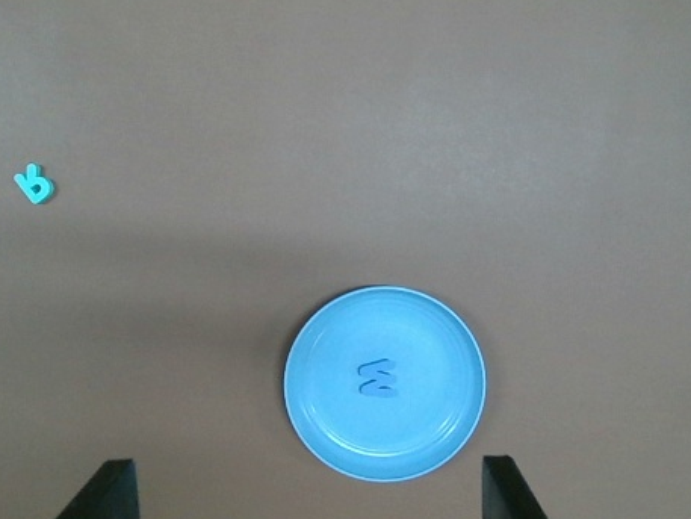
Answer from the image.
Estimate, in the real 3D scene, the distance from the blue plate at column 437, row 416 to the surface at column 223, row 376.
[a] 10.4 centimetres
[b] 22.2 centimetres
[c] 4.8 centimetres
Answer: [b]
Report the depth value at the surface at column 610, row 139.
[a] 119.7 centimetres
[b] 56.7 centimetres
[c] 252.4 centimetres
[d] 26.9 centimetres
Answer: [b]
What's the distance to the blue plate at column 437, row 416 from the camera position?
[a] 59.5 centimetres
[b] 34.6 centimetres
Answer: [a]
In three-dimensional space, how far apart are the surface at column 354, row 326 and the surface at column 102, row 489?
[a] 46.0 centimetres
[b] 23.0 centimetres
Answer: [a]
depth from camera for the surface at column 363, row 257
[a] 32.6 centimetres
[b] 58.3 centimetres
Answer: [b]
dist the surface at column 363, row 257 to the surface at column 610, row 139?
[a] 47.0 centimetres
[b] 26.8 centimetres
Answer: [b]
